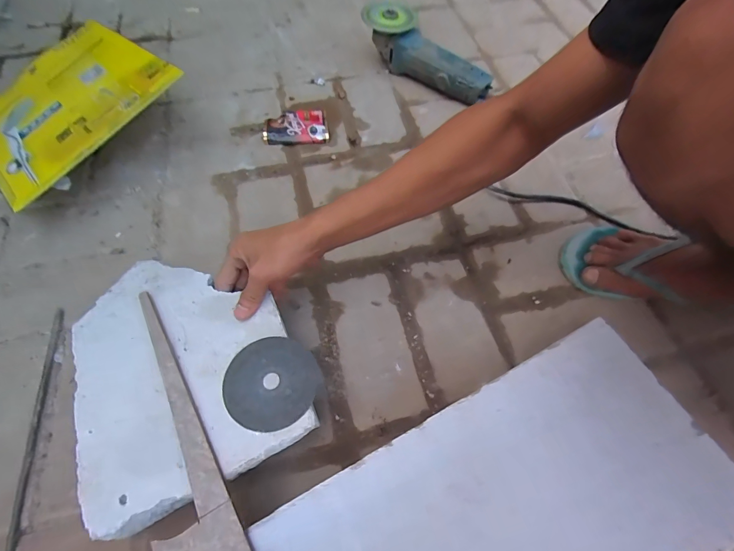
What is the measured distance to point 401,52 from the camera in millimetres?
630

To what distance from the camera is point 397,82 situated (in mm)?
659

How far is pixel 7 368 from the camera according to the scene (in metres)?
0.406

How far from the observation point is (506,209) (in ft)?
1.733

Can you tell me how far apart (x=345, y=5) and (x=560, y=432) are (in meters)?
0.874

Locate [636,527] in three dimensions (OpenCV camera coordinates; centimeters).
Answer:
(21.7, 20.3, 28.5)

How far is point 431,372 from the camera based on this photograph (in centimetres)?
42.1

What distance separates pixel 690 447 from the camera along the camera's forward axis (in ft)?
1.024

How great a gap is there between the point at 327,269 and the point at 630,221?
44.2 cm

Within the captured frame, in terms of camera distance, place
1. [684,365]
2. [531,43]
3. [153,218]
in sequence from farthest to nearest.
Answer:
[531,43] → [153,218] → [684,365]

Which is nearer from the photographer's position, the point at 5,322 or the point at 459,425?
the point at 459,425

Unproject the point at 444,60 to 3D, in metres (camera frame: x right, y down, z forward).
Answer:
(0.131, -0.365, 0.601)

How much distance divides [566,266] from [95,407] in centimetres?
54.5

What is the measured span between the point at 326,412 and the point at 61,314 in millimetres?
356

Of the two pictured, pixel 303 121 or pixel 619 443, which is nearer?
pixel 619 443

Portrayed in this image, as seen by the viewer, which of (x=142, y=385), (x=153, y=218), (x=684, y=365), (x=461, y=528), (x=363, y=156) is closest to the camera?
(x=461, y=528)

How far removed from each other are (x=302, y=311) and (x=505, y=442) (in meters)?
0.269

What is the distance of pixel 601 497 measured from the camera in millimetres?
296

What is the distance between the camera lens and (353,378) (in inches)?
16.39

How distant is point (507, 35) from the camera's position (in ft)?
2.323

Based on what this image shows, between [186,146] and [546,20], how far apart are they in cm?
76.3

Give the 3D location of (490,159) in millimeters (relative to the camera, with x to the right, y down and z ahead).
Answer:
(124, -117, 356)

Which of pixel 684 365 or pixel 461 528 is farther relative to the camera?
pixel 684 365
